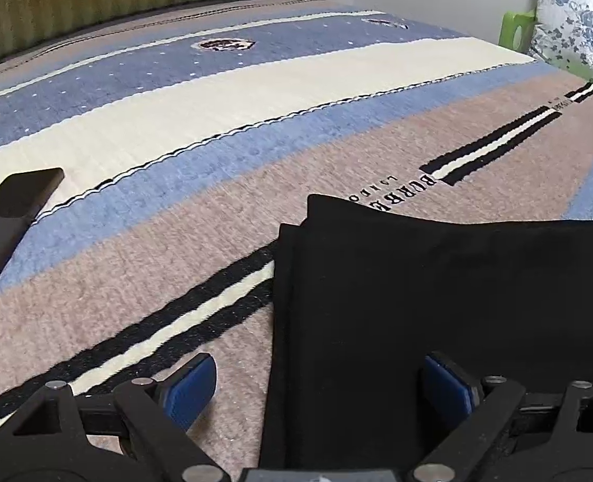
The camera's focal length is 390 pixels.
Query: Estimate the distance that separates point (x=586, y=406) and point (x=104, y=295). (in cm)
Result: 23.7 centimetres
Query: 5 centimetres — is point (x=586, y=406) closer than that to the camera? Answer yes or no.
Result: no
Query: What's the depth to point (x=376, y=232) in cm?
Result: 21.0 centimetres
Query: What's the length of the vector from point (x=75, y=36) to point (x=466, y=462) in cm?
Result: 142.5 centimetres
